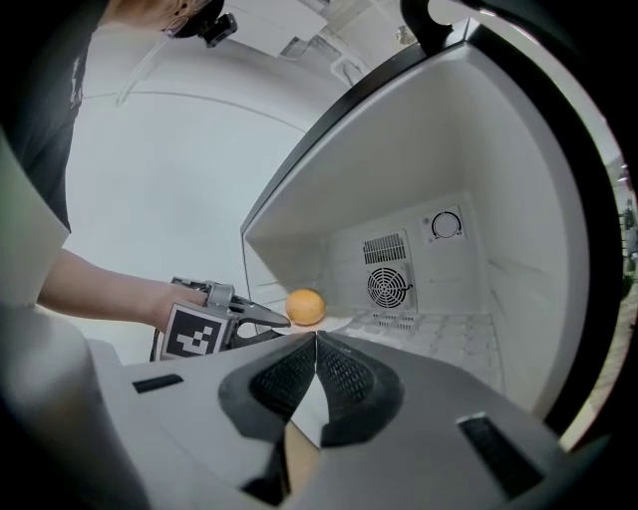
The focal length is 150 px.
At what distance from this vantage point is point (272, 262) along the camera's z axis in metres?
0.308

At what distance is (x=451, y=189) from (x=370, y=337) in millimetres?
232

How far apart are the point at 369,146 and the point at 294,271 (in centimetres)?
28.7

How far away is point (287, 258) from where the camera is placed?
33.0 cm

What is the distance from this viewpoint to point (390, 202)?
0.663ft

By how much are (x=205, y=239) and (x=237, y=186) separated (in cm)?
26.4

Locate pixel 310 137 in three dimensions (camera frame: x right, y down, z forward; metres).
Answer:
(-0.007, -0.090, 0.098)

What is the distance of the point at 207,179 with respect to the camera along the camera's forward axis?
0.481 metres

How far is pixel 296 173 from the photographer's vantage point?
0.393 ft

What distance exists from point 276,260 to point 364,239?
189mm

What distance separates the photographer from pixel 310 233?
1.058 ft

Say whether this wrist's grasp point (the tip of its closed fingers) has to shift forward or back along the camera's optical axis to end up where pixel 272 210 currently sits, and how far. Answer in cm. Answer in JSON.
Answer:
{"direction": "forward", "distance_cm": 7.6}

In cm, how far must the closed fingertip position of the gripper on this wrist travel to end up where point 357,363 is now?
4.7

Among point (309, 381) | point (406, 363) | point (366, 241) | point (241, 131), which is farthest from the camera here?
point (241, 131)

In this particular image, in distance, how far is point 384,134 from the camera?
0.260 ft

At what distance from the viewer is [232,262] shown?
517mm

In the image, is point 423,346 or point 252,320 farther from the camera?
point 252,320

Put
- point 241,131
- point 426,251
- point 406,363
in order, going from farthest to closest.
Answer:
1. point 241,131
2. point 426,251
3. point 406,363

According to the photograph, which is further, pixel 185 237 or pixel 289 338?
pixel 185 237

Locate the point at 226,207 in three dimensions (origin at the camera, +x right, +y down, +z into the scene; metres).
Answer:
(-0.367, -0.189, 0.527)

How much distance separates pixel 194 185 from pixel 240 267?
1.208ft

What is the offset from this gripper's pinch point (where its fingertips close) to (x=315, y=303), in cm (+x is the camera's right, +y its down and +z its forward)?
(0.0, 2.5, 13.0)

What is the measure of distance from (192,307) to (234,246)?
0.484 m

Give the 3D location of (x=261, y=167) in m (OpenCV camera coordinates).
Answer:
(-0.284, -0.430, 0.652)

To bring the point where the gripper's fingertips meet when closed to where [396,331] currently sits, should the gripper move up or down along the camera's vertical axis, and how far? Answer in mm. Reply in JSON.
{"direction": "down", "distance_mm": 52}

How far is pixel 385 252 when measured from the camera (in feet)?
0.882

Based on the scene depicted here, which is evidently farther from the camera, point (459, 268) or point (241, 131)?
point (241, 131)
